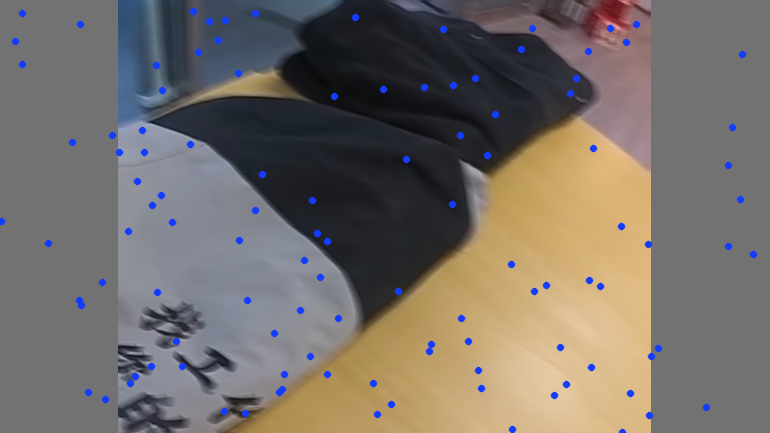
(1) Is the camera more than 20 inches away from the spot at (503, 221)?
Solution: No.
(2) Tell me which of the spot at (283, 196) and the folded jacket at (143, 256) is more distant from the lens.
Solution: The spot at (283, 196).
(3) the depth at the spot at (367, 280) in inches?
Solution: ~12.2 inches.
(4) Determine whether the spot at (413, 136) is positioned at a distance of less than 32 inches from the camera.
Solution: Yes.
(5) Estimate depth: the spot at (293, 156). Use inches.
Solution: ~14.6 inches.
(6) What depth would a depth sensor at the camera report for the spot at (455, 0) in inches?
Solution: ~121.2 inches.
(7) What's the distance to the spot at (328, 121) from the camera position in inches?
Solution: ~16.3 inches.
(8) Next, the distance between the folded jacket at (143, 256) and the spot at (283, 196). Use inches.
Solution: ~4.2 inches.
